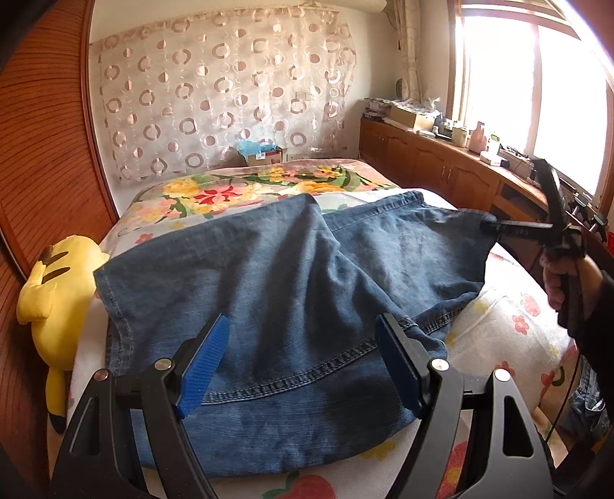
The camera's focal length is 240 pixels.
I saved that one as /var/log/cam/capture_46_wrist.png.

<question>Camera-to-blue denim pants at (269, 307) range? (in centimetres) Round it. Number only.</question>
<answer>20</answer>
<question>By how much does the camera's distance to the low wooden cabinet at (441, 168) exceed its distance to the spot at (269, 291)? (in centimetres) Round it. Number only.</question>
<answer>115</answer>
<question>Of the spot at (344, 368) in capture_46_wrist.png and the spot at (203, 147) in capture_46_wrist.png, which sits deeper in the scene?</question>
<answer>spot at (203, 147) in capture_46_wrist.png</answer>
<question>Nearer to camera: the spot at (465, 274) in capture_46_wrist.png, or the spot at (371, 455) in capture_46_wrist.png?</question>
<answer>spot at (371, 455) in capture_46_wrist.png</answer>
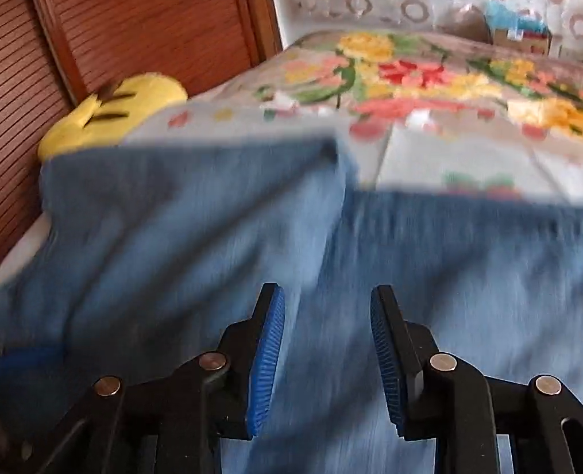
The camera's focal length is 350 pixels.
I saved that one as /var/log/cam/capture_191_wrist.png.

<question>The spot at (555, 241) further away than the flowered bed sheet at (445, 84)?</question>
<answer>No.</answer>
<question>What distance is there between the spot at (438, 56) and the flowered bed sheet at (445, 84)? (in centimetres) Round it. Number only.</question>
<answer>21</answer>
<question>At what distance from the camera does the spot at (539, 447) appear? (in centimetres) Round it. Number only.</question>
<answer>5</answer>
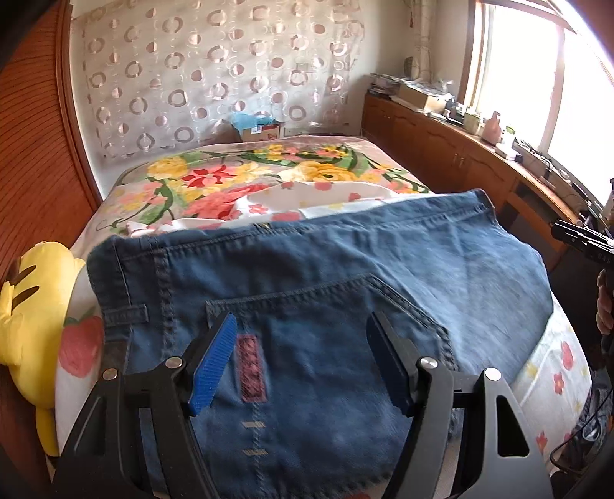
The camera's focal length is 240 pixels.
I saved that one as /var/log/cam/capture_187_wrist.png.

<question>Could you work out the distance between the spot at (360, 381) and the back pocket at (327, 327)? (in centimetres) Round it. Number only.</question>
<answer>5</answer>
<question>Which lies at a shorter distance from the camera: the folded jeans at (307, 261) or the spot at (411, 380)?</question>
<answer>spot at (411, 380)</answer>
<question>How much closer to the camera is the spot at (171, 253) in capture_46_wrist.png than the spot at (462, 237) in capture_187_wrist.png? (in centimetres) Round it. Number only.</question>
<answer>5</answer>
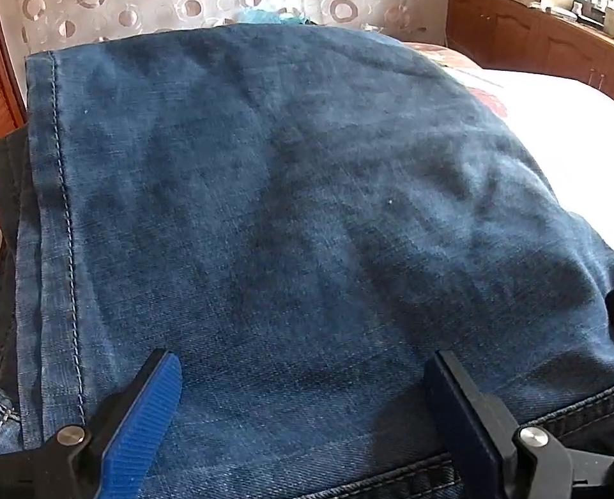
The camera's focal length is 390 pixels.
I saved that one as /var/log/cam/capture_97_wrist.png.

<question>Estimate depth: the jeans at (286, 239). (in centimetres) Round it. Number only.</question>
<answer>13</answer>
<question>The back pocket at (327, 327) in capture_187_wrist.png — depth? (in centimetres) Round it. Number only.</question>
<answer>17</answer>
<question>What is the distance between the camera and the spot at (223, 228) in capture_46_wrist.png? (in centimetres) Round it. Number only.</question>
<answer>24</answer>
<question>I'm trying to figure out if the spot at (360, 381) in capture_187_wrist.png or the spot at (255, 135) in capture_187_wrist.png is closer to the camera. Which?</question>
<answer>spot at (360, 381) in capture_187_wrist.png</answer>
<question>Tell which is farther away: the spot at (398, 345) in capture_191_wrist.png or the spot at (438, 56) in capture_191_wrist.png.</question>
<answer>spot at (438, 56) in capture_191_wrist.png</answer>
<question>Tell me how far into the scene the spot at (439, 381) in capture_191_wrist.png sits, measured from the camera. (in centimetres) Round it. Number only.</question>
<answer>7</answer>
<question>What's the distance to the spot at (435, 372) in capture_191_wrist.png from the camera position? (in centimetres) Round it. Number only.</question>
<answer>7</answer>
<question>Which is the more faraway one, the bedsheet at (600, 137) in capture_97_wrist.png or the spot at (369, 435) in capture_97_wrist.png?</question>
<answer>bedsheet at (600, 137) in capture_97_wrist.png</answer>
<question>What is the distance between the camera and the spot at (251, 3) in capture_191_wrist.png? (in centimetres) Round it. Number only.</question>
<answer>111</answer>
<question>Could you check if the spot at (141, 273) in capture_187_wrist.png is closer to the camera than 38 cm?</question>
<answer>Yes.</answer>
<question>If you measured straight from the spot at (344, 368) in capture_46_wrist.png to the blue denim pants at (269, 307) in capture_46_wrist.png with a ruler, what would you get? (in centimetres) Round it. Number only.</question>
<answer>8</answer>
